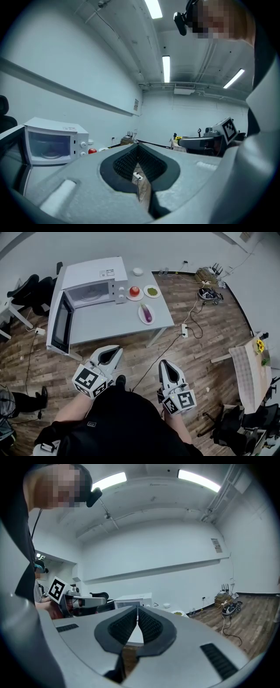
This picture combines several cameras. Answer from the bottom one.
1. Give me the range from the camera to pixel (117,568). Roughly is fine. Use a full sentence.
From where the picture was taken, pixel (117,568) is about 1.8 meters away.
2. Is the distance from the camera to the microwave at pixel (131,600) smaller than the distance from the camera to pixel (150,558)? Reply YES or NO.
YES
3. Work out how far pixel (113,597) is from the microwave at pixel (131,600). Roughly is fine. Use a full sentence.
The estimated distance from the microwave at pixel (131,600) to pixel (113,597) is 1.4 meters.
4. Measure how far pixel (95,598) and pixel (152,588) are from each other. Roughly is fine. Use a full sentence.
Pixel (95,598) and pixel (152,588) sit about 1.7 meters from each other.
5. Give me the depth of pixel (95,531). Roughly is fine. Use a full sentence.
The photo places pixel (95,531) at a depth of 1.9 meters.
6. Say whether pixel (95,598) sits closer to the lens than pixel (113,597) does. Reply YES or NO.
YES
